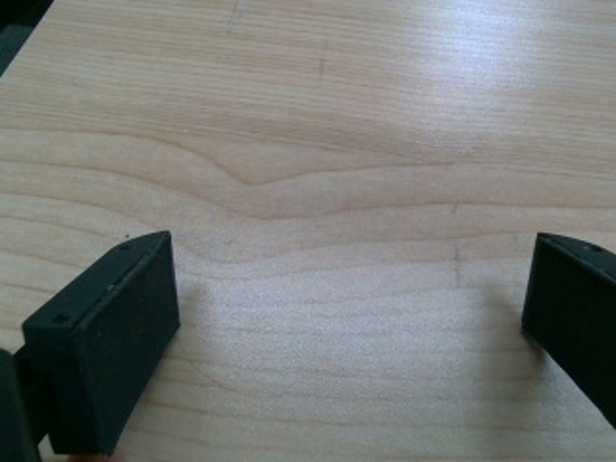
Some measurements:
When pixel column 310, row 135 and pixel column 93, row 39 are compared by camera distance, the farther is pixel column 93, row 39.
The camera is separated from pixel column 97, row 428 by 2.4 in.
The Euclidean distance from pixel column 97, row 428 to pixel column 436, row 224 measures 3.6 in.
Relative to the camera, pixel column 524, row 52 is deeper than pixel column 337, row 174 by 1.0 in.
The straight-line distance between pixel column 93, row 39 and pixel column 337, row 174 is 4.1 in.
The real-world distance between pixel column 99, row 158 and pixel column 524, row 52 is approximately 5.8 in.
